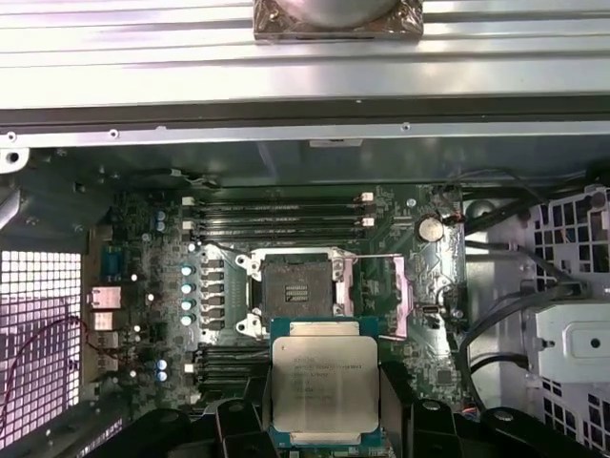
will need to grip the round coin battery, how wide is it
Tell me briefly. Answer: The round coin battery has a width of 0.023m.
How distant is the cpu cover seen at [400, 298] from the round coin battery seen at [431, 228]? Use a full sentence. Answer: A string stretched from the round coin battery to the cpu cover would measure 0.063m.
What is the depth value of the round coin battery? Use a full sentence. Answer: By my estimate, the round coin battery is 0.315m from the camera.
